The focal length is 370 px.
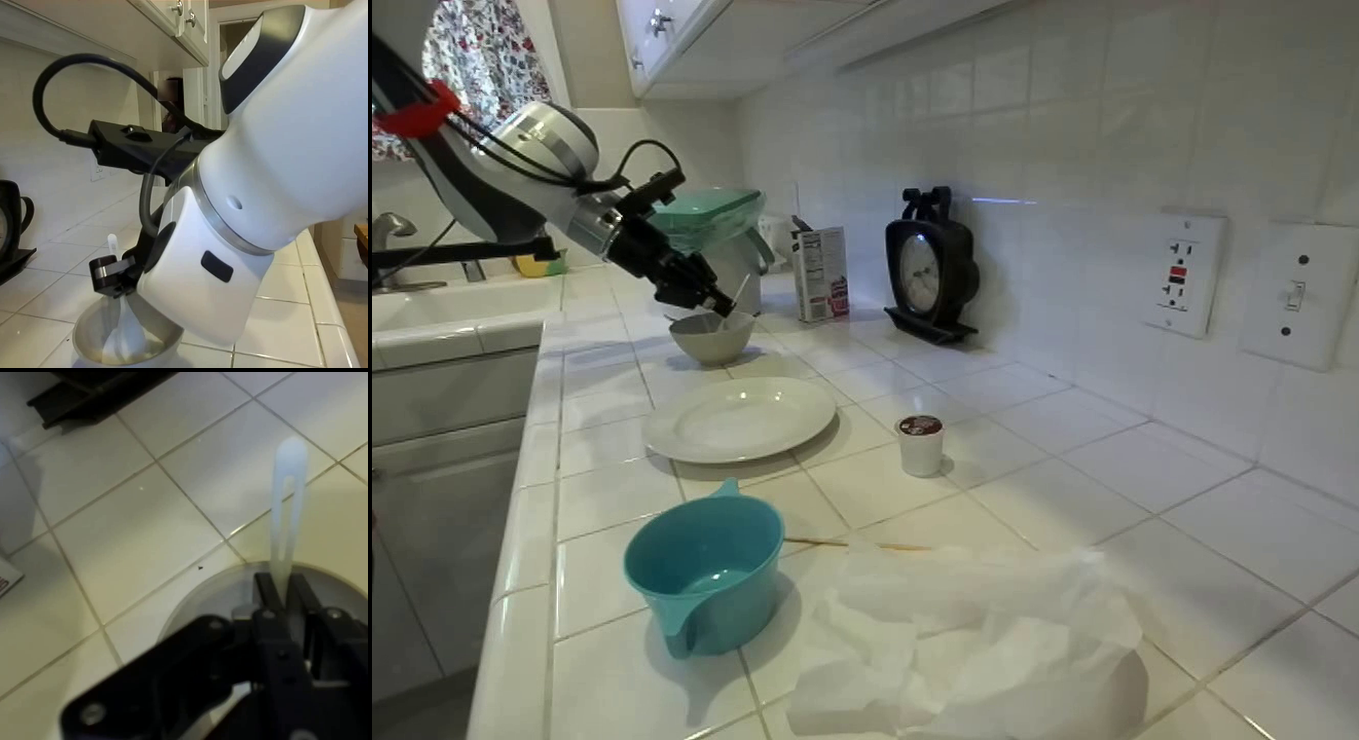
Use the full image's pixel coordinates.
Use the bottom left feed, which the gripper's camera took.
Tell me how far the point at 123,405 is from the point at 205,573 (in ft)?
0.732

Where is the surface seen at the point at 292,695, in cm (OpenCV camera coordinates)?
(2.4, 3.0, 8.0)

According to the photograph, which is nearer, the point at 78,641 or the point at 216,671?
the point at 216,671

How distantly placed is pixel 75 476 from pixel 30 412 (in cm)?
10.3

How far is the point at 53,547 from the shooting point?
13.03 inches

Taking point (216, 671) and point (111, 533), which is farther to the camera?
point (111, 533)

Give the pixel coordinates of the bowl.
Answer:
[205, 602]

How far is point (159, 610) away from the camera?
0.900 feet

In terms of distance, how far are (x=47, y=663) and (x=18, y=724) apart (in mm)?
41

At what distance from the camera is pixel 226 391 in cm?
37.2

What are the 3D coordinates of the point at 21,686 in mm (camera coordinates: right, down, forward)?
(-114, 92, 274)

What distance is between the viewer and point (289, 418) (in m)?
0.334

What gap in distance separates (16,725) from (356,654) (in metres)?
0.245

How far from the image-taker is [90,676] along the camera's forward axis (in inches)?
10.38

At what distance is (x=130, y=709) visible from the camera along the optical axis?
8.7 centimetres

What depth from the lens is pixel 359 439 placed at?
301 mm

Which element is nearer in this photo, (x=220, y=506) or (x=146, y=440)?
(x=220, y=506)

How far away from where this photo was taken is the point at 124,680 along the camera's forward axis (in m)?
0.096
